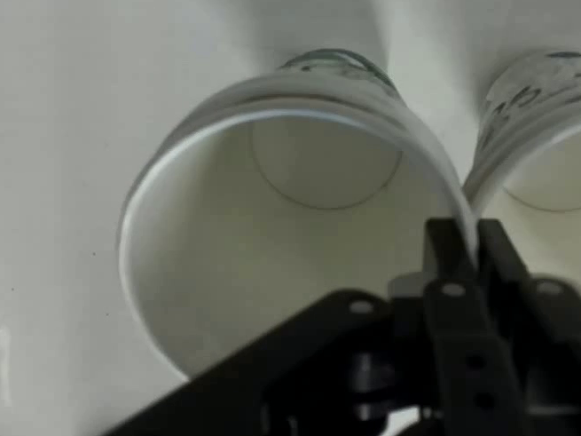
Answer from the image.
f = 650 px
* **the spot at pixel 461,318 distance from lens:** 116mm
* **viewer distance to the spot at pixel 412,28:** 282mm
* **real distance the spot at pixel 255,358 to the spot at pixel 557,249:** 196mm
* **the spot at pixel 477,432 vs the spot at pixel 92,304 nearer camera:** The spot at pixel 477,432
* **depth of the spot at pixel 255,358:** 107mm
